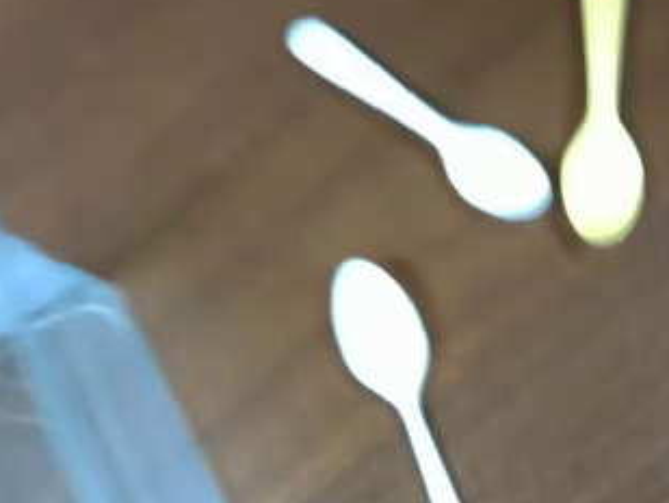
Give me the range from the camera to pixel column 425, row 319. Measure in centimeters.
31 cm.
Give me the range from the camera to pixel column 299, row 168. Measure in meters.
0.35 m.
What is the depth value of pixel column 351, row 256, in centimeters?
33 cm.
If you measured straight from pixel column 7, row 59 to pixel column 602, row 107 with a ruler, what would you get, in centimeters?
34 cm.
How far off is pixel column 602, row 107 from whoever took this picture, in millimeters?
298 mm.
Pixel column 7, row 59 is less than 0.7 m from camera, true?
Yes.
